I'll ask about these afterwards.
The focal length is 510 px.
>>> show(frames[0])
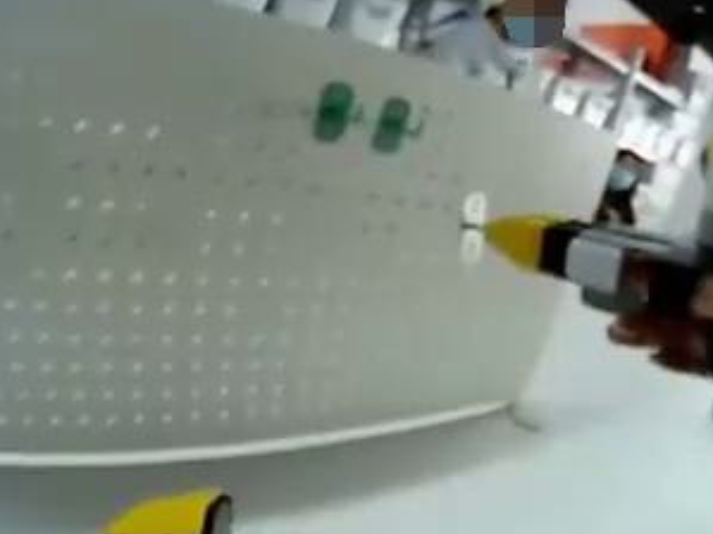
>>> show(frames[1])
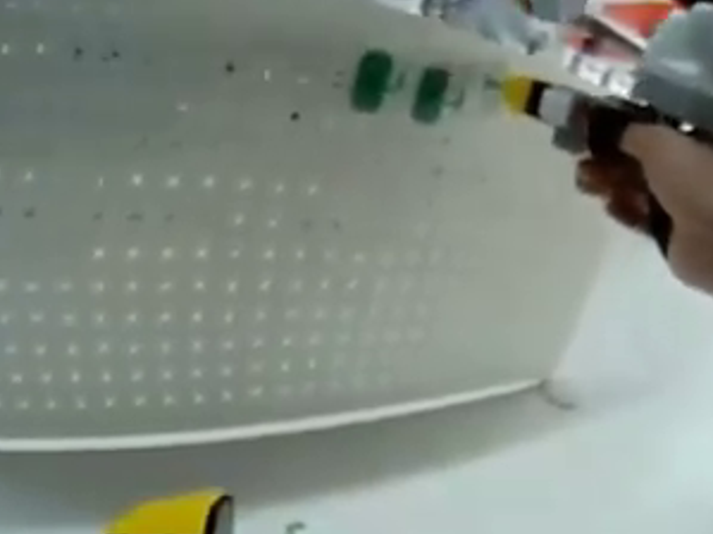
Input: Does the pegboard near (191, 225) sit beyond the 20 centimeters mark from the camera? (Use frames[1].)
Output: yes
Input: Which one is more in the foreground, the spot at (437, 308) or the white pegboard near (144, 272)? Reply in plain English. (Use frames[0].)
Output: Depth-wise, of the spot at (437, 308) and the white pegboard near (144, 272), the nearer is the white pegboard near (144, 272).
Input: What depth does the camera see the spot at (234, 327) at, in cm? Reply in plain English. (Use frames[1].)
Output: Relative to the camera, the spot at (234, 327) sits at a depth of 39.4 centimeters.
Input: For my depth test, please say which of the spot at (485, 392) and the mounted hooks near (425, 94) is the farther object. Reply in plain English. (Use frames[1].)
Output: From the camera's viewpoint, the farther of the spot at (485, 392) and the mounted hooks near (425, 94) is the spot at (485, 392).
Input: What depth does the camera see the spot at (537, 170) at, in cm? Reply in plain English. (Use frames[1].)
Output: The spot at (537, 170) sits 45.0 centimeters from the camera.
